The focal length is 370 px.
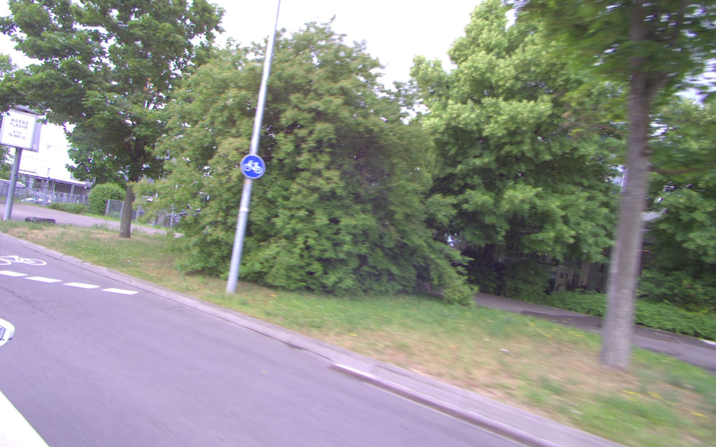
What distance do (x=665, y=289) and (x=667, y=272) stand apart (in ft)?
4.54

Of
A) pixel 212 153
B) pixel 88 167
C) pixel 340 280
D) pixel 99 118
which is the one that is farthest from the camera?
pixel 88 167

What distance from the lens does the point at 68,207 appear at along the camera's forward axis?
1298 inches

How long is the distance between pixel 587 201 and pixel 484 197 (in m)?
4.73

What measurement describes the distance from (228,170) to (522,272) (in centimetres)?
1075

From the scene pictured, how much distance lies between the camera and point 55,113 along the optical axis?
10622 millimetres

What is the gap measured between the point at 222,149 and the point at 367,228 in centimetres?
320

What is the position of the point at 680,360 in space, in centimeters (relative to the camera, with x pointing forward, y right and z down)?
(653, 568, 217)

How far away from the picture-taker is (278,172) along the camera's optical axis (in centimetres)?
772

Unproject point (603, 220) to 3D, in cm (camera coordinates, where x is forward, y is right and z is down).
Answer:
(1244, 824, -43)

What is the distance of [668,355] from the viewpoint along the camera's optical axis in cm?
681

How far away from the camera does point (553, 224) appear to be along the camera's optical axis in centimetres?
1132

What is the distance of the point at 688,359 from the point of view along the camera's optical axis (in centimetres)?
717

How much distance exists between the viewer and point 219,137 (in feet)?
29.4

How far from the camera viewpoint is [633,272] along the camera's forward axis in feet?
16.5

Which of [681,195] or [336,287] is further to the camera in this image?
[681,195]

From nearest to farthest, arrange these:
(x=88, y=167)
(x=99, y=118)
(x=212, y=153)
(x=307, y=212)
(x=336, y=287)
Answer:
1. (x=307, y=212)
2. (x=336, y=287)
3. (x=212, y=153)
4. (x=99, y=118)
5. (x=88, y=167)

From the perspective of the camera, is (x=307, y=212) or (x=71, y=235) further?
(x=71, y=235)

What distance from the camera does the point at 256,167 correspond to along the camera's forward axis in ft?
22.0

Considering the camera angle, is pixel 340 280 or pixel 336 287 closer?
pixel 340 280

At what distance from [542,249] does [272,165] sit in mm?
8240

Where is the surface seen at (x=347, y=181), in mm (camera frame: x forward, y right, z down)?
(7559, -242, -1030)

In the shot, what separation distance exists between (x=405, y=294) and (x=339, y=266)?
8.82ft
